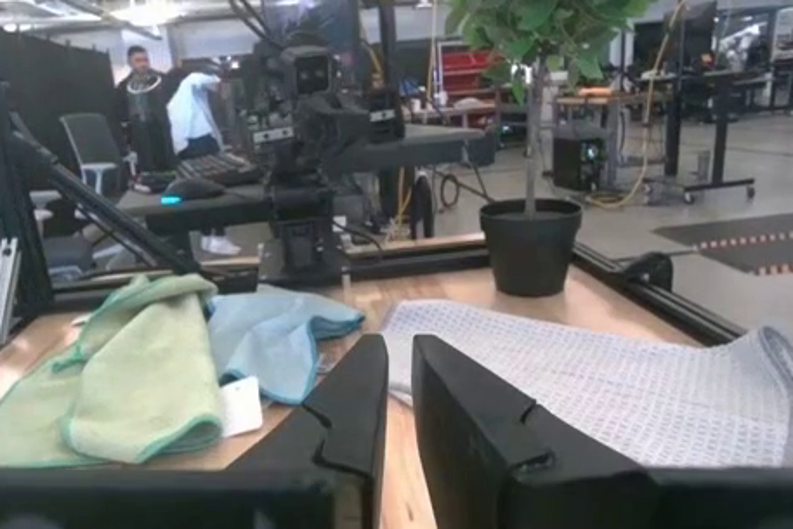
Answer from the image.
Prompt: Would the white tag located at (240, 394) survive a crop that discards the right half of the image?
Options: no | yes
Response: yes

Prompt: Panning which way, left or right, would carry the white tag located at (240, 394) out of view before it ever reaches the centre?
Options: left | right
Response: right

